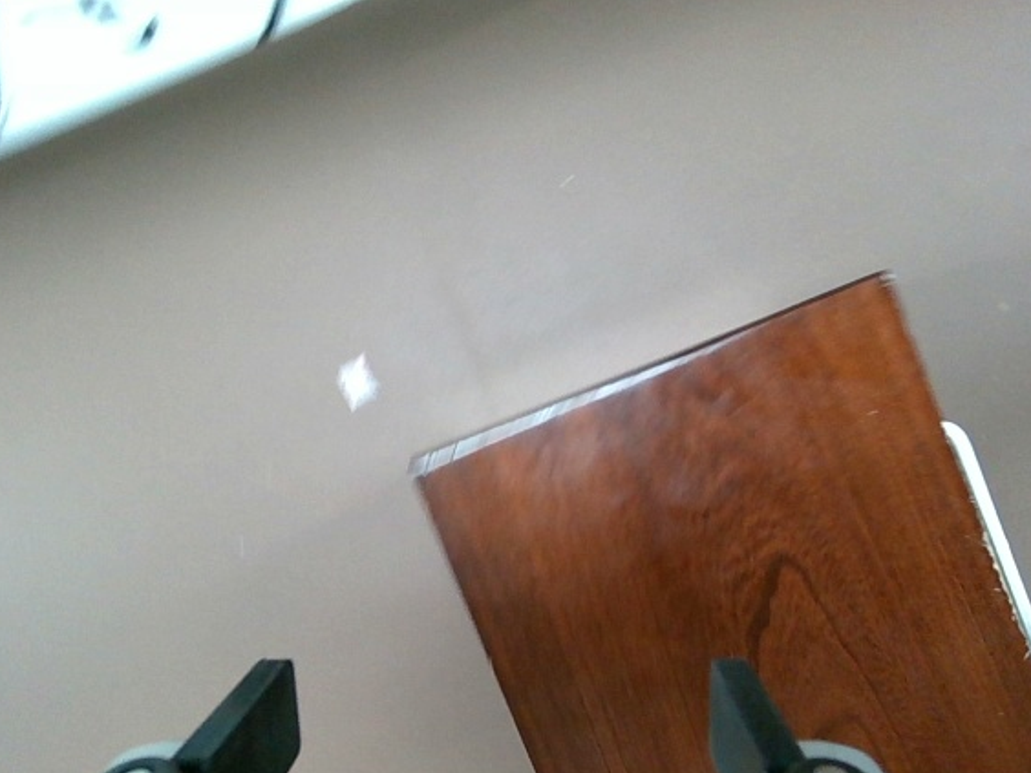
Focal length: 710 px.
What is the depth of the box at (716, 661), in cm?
35.6
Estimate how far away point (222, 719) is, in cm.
12.6
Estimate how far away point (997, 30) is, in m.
0.533
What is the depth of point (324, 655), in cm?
58.3
